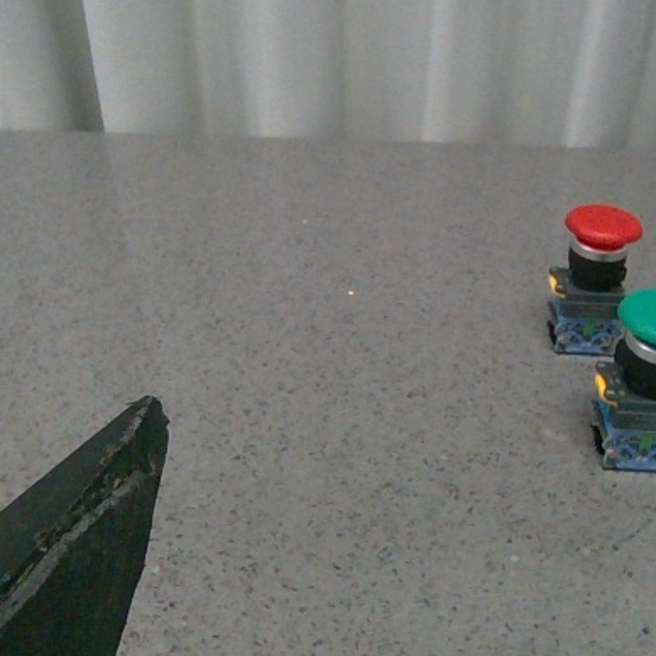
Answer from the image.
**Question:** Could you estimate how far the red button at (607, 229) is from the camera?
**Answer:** About 33.7 centimetres.

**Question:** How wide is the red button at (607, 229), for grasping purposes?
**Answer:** About 3.6 centimetres.

